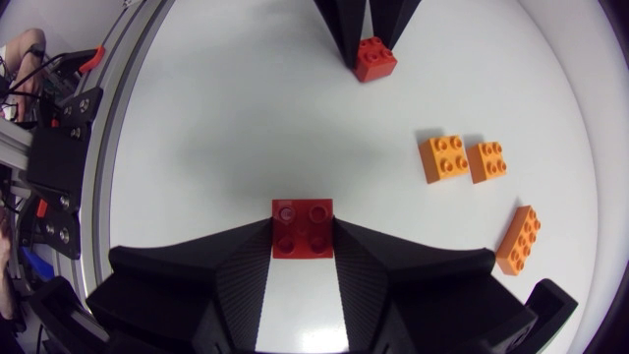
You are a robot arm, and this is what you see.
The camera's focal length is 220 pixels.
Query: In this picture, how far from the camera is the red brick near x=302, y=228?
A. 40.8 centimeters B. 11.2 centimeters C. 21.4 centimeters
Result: B.
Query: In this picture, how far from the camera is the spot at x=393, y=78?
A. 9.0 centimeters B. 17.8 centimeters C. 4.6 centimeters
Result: B.
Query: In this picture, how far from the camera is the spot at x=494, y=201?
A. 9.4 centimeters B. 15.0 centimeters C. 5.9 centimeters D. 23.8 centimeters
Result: B.
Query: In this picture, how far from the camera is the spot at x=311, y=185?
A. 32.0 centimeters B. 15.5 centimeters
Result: B.
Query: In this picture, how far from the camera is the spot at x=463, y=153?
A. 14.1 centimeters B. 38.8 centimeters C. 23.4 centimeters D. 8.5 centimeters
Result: A.
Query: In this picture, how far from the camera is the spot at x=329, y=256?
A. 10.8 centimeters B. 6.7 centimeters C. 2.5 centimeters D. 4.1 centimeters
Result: A.
